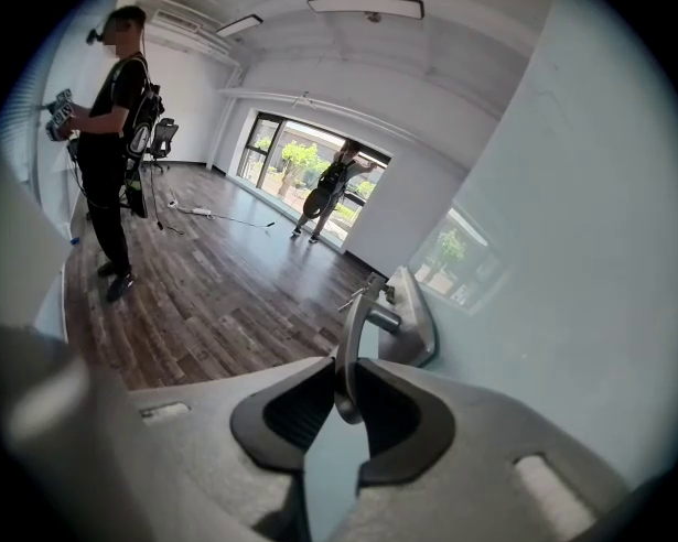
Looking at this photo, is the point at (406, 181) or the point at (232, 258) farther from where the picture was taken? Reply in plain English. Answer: The point at (406, 181) is further away.
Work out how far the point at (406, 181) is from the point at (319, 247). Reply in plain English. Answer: roughly 1.61 meters
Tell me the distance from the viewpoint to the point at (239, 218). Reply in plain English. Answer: It's 2.15 meters away.
